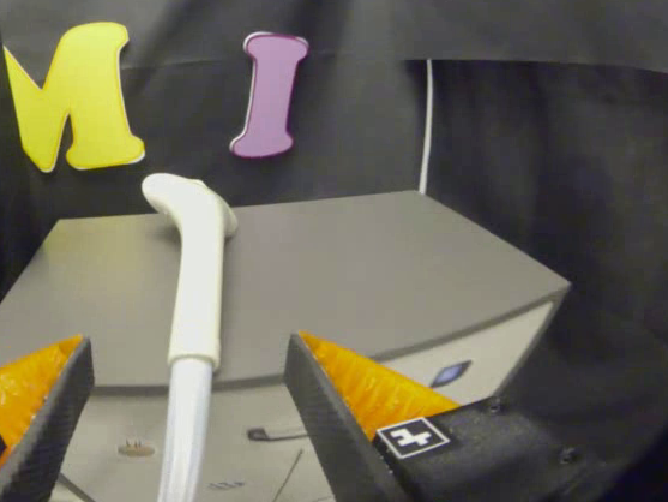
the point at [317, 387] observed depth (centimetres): 12.0
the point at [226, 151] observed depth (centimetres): 74.3
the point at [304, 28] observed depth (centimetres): 68.8
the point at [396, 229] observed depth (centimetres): 45.7
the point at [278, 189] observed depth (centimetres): 85.3
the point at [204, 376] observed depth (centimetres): 20.2
